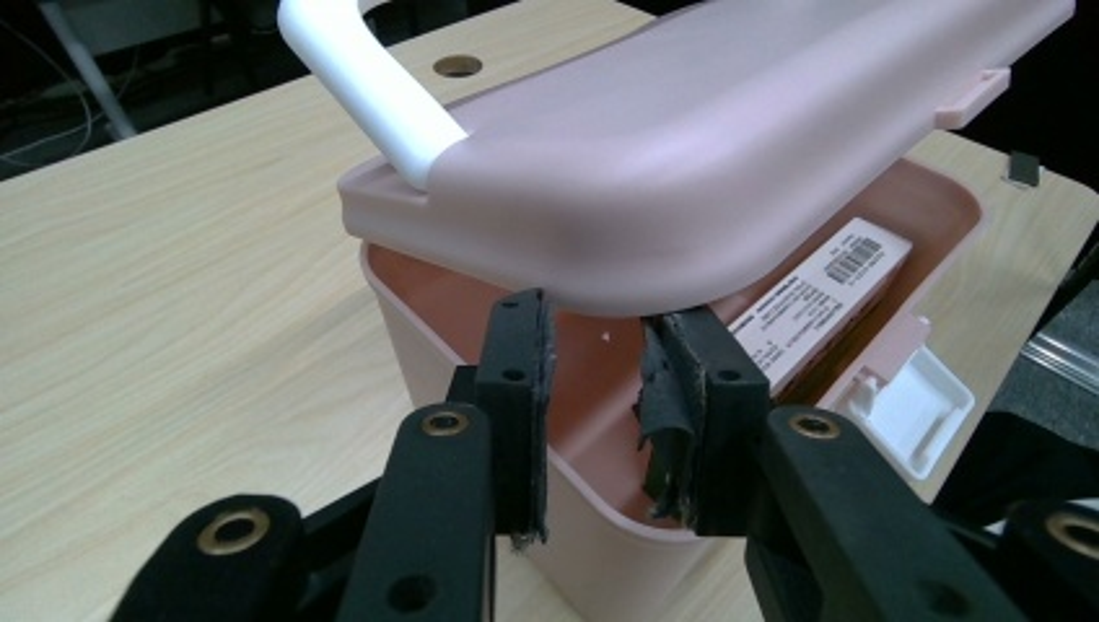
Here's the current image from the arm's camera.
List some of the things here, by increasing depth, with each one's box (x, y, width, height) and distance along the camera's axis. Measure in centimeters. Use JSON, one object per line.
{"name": "pink plastic box", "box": [363, 161, 619, 458], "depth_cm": 16.2}
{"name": "white labeled box", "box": [728, 218, 184, 176], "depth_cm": 22.5}

